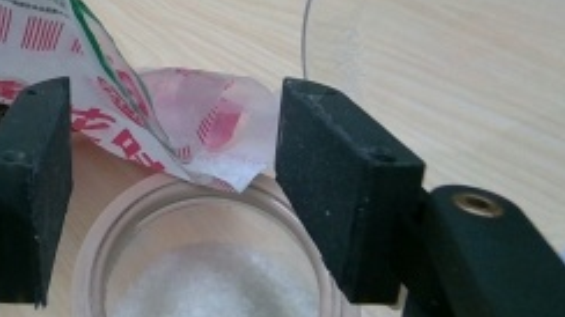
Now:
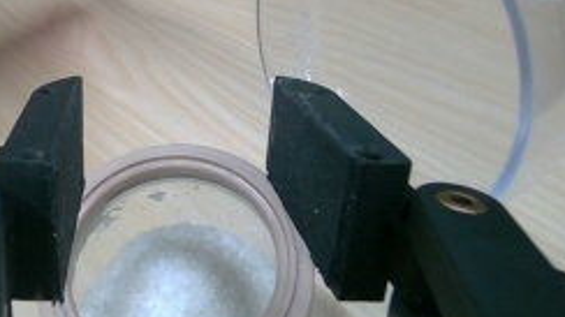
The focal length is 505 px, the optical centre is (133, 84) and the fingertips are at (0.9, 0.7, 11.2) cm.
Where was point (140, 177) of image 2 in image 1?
[170, 197]
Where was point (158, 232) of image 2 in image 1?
[186, 251]
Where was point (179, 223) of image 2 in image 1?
[207, 242]
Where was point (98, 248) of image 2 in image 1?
[126, 267]
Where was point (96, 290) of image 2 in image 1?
[123, 309]
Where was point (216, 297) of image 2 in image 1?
out of view
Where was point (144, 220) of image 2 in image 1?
[173, 240]
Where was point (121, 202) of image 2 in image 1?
[151, 222]
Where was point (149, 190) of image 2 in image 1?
[179, 210]
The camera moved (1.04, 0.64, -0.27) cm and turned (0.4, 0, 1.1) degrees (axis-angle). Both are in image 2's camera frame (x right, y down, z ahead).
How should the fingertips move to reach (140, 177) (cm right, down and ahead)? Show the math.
In image 1: (170, 197)
Lens distortion: small
Corrected for the turn = (170, 197) rotated by (-0.4, 0, -1.1) degrees = (172, 200)
Parallax in x = 172 − 140 = 32 px
Pixels from centre = 172 − 133 = 39 px
Depth = (focal length × move right − pixels from centre × move ahead) ÷ parallax = (505 × 1.04 − 39 × (-0.27)) ÷ 32 = (525.2 − (-10.53)) ÷ 32 = 535.73 ÷ 32 = 16.7 cm
Right of the camera = (x − centre x) × depth ÷ focal length = (140 − 133) × 16.7 ÷ 505 = 0.2 cm
Down from the camera = (y − centre y) × depth ÷ focal length = (177 − 84) × 16.7 ÷ 505 = 3.1 cm
From the fingertips = (right, down, depth) − fingertips = (0.2, 3.1, 16.7) − (0.9, 0.7, 11.2) = (-0.7, 2.4, 5.5) cm
Between the fingers? no
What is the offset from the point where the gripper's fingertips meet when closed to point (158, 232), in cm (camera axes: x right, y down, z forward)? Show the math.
In image 1: (186, 251)
Lens distortion: small
Corrected for the turn = (186, 251) rotated by (-0.4, 0, -1.1) degrees = (189, 254)
Parallax in x = 189 − 158 = 31 px
Pixels from centre = 189 − 133 = 56 px
Depth = (focal length × move right − pixels from centre × move ahead) ÷ parallax = (505 × 1.04 − 56 × (-0.27)) ÷ 31 = (525.2 − (-15.12)) ÷ 31 = 540.32 ÷ 31 = 17.4 cm
Right of the camera = (x − centre x) × depth ÷ focal length = (158 − 133) × 17.4 ÷ 505 = 0.9 cm
Down from the camera = (y − centre y) × depth ÷ focal length = (232 − 84) × 17.4 ÷ 505 = 5.1 cm
From the fingertips = (right, down, depth) − fingertips = (0.9, 5.1, 17.4) − (0.9, 0.7, 11.2) = (0.0, 4.4, 6.2) cm
Between the fingers? no
